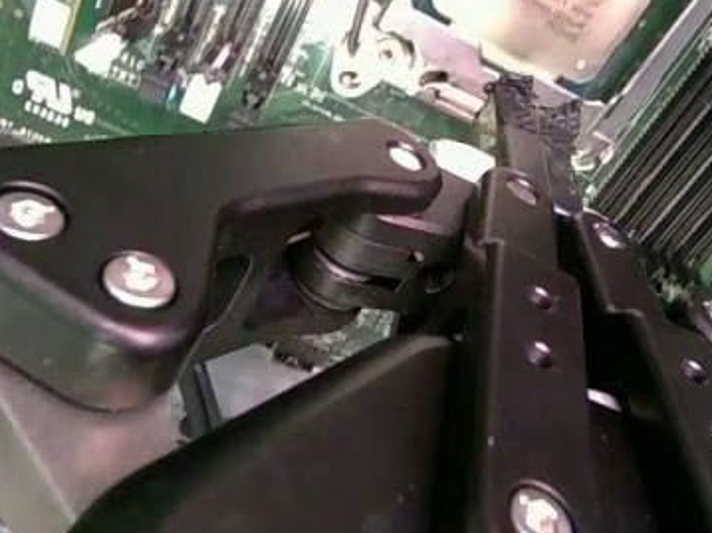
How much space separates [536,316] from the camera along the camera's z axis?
88mm

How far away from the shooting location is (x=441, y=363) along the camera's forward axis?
0.282 ft

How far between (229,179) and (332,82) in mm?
106

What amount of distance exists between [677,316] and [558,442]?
54 millimetres

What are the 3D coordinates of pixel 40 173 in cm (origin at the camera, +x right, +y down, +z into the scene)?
(-3.0, -0.9, 8.0)

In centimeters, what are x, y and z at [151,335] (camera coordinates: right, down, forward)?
(-1.7, 0.6, 7.0)

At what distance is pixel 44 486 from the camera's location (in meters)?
0.068

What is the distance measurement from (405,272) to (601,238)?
1.32 inches

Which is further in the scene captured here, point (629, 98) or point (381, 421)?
point (629, 98)

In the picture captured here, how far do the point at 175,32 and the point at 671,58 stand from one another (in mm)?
116

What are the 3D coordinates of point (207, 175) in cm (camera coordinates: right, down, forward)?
(-1.7, -1.0, 9.1)

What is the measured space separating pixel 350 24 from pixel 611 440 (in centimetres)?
12.5

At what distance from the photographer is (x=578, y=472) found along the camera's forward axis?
69 mm

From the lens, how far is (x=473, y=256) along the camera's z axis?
0.101 m

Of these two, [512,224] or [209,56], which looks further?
[209,56]

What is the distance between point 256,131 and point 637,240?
5.44 inches

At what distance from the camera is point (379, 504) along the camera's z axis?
0.223 ft

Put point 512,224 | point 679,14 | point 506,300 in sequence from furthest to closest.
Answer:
point 679,14
point 512,224
point 506,300

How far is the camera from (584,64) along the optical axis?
17.4 centimetres

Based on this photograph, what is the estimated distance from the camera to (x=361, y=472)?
70 millimetres

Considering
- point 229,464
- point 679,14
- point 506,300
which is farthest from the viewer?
point 679,14

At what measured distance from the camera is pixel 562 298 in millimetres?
94
